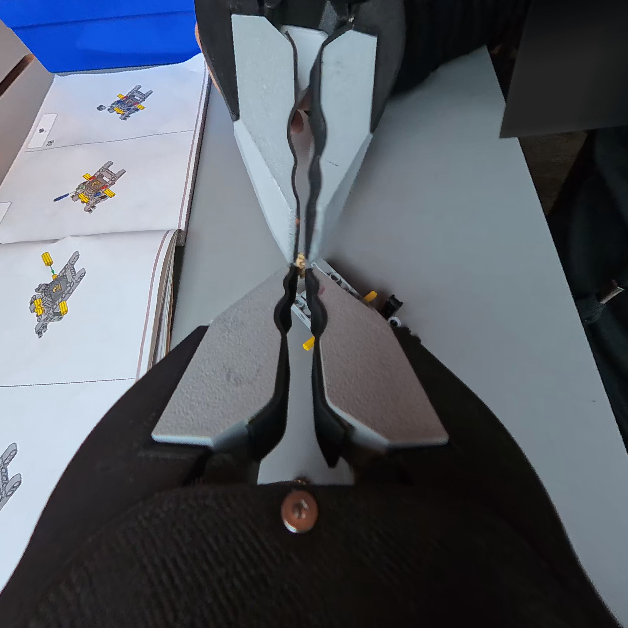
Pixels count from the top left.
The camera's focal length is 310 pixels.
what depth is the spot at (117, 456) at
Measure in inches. 2.4 in
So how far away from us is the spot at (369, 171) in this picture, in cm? 25.8 cm
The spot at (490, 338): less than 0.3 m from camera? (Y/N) Y
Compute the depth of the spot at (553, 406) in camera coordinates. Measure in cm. 17.8 cm
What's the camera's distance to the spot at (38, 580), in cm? 4.6 cm
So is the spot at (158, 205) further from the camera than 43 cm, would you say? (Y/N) N
